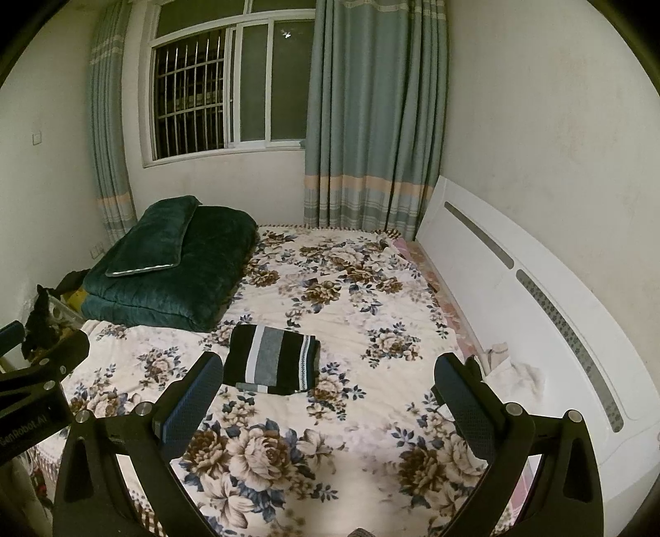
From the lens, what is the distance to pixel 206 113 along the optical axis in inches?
56.16

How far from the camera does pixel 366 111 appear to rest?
1.22 metres

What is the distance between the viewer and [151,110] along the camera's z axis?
4.157 ft

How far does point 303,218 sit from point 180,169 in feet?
3.28

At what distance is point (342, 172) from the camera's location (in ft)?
4.80

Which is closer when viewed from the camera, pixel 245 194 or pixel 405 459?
pixel 405 459

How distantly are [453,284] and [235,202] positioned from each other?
57.84 inches

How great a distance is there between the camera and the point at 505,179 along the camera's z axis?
79.5 centimetres

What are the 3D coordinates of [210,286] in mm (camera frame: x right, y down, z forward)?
(-427, 17, 864)

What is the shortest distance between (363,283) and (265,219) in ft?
3.17

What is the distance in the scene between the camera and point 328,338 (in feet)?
2.81

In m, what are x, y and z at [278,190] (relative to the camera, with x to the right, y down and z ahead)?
(-0.321, -0.607, 1.592)

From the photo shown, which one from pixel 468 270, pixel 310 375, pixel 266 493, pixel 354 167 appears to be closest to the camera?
pixel 266 493

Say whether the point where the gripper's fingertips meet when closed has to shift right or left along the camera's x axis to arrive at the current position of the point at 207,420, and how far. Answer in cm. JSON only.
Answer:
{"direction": "left", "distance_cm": 33.3}

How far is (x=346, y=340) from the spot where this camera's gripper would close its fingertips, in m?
0.74

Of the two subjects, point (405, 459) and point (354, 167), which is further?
point (354, 167)

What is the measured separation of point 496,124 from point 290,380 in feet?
4.32

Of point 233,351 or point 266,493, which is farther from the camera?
point 233,351

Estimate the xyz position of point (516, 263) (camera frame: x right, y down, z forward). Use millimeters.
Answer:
(686, -65, 729)

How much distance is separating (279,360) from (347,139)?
1285mm

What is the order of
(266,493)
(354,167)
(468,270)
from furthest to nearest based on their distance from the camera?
(354,167), (468,270), (266,493)

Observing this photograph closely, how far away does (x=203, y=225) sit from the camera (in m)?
1.11

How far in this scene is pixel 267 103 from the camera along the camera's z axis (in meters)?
1.33

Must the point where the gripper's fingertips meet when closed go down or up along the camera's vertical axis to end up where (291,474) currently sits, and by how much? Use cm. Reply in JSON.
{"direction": "down", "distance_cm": 43.0}

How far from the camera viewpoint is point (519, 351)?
0.65m

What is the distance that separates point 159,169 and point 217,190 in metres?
0.54

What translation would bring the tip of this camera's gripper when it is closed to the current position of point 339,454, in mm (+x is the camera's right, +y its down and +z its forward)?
(30, 399, 406)
